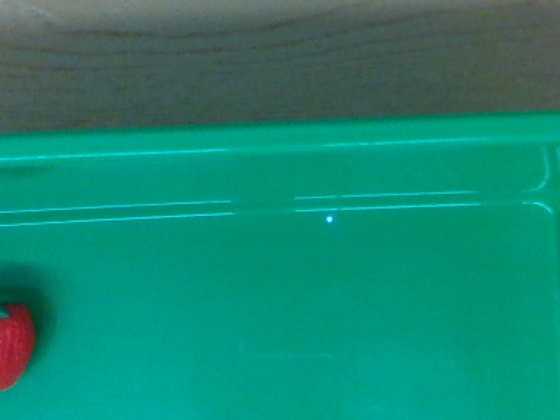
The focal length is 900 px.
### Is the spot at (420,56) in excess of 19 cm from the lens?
Yes

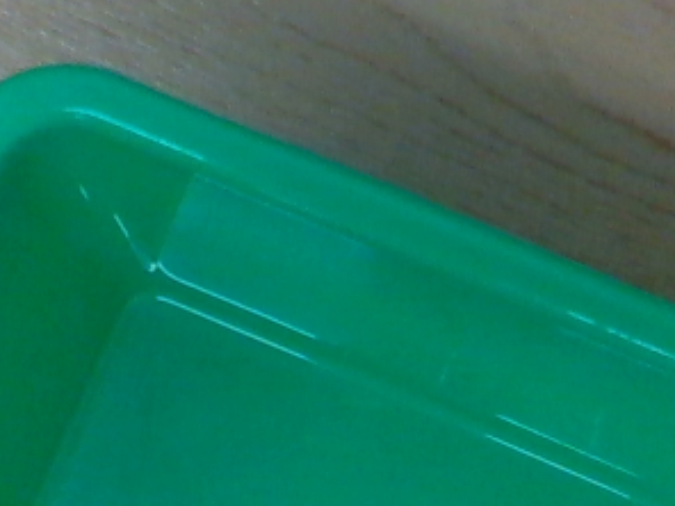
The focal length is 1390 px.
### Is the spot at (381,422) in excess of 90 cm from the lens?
No

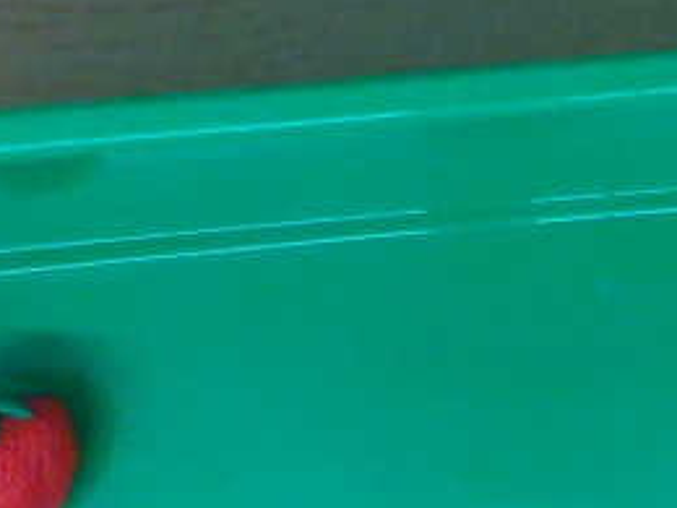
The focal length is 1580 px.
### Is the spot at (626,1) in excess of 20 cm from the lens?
Yes

